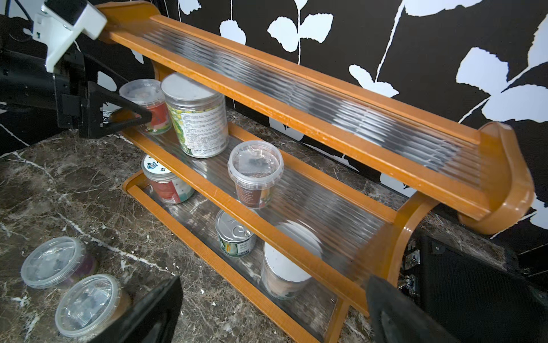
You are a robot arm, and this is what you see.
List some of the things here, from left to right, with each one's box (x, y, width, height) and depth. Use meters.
1. clear plastic container: [21, 237, 76, 52]; 0.291 m
2. clear plastic container: [55, 274, 76, 63]; 0.266 m
3. clear plastic container: [141, 155, 53, 49]; 0.383 m
4. large tin can: [161, 73, 67, 85]; 0.259 m
5. small tin can: [215, 210, 41, 47]; 0.319 m
6. clear plastic container: [228, 140, 56, 68]; 0.236 m
7. clear plastic container: [261, 221, 60, 79]; 0.252 m
8. black box: [399, 236, 149, 106]; 0.307 m

